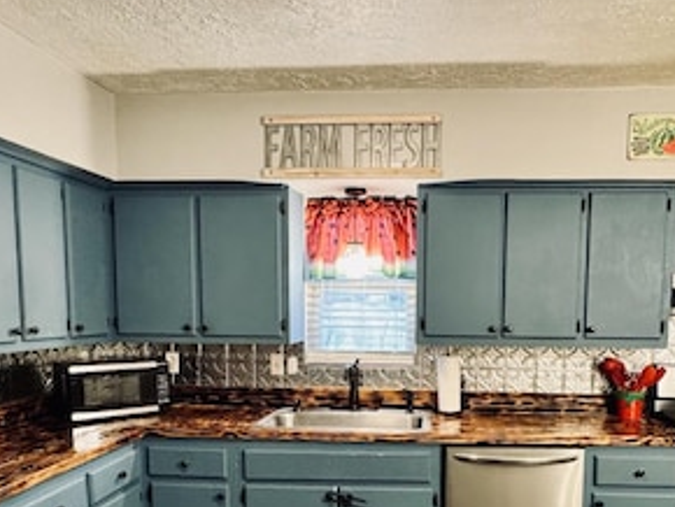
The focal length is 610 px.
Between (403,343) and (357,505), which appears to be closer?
(357,505)

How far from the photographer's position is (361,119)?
3443 millimetres

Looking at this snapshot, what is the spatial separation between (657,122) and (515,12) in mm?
1180

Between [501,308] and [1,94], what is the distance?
2.48 m

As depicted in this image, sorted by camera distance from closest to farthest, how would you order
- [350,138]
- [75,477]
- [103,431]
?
[75,477]
[103,431]
[350,138]

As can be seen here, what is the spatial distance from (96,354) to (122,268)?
2.10ft

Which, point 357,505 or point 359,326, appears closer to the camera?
point 357,505

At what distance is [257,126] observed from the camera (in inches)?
140

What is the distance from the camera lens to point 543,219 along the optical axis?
3.18 m

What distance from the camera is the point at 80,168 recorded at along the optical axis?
10.6ft

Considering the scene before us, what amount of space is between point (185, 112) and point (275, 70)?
2.18 ft

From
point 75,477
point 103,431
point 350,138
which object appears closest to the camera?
point 75,477

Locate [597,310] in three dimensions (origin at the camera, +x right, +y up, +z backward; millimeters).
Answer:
(1383, -309, -3079)

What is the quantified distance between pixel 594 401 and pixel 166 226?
2.58m

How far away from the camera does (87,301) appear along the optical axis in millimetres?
3255

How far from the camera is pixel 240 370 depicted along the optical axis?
3.66 metres

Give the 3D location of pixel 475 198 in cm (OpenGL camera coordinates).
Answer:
(75, 26, -327)

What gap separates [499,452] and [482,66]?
1.85 m

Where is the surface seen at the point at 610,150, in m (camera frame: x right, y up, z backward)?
(1.45, 0.52, -3.21)

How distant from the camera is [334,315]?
12.3 ft

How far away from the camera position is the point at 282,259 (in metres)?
3.36

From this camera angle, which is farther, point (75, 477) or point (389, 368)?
point (389, 368)

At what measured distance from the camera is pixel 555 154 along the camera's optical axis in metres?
3.27
